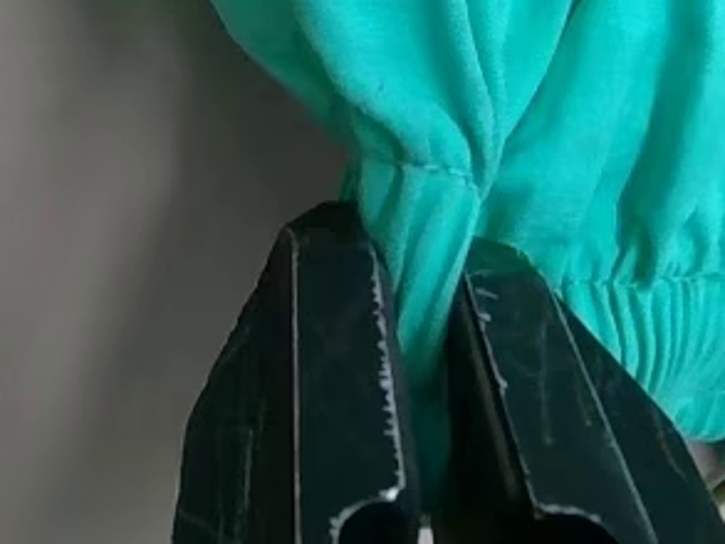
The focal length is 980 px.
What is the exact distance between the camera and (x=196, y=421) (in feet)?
0.222

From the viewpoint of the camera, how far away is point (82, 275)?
0.365ft

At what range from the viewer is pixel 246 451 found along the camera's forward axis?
0.064 meters

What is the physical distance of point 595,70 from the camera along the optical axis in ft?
0.360

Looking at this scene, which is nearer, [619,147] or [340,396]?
[340,396]

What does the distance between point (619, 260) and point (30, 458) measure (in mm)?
76

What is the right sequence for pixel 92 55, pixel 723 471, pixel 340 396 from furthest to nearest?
pixel 723 471, pixel 92 55, pixel 340 396

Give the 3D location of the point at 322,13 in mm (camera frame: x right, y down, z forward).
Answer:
(-3, -20, 76)

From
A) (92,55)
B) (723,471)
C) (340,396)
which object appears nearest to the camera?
(340,396)

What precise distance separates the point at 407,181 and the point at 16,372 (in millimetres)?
56

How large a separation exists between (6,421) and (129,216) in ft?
0.089

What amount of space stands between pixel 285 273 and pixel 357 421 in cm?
1.6

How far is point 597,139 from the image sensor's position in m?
0.112

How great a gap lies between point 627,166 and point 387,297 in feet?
0.185

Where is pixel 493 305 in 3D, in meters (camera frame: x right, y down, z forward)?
(0.010, 0.002, 0.075)

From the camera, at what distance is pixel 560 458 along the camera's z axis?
65 mm

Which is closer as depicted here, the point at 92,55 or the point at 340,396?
the point at 340,396

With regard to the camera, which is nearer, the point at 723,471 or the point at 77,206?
the point at 77,206

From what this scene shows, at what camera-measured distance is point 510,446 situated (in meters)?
0.065

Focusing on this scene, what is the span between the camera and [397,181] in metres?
0.079

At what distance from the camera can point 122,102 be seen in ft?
0.353

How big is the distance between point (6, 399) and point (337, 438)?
61 millimetres

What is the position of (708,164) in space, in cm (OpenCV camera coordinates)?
(4.3, -1.3, 12.2)
